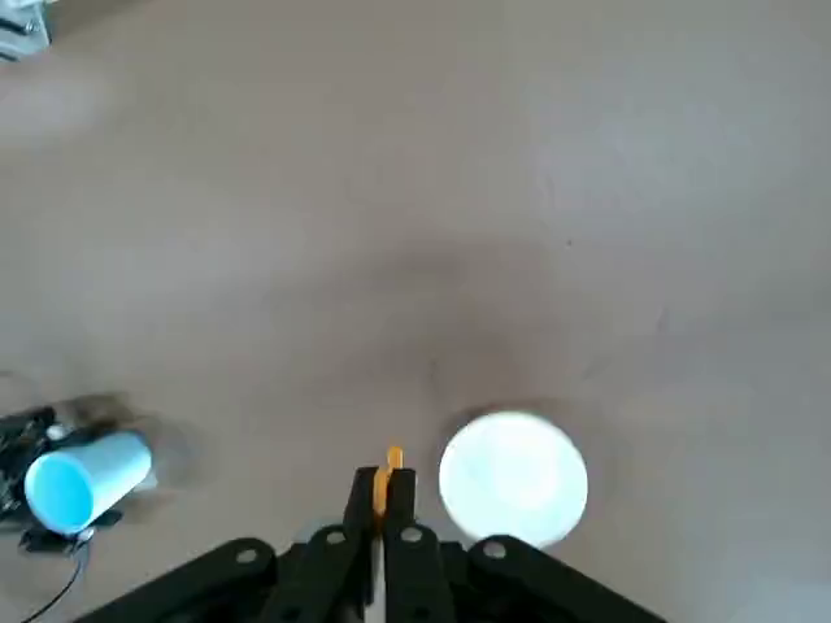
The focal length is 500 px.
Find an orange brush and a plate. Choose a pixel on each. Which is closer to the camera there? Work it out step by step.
Orange brush: at (386, 471), depth ≈ 14.7 cm
Plate: at (512, 476), depth ≈ 44.5 cm
Depths: 14.7 < 44.5
Answer: orange brush
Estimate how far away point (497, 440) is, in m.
0.437
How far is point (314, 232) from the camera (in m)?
0.451
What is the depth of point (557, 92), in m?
0.390
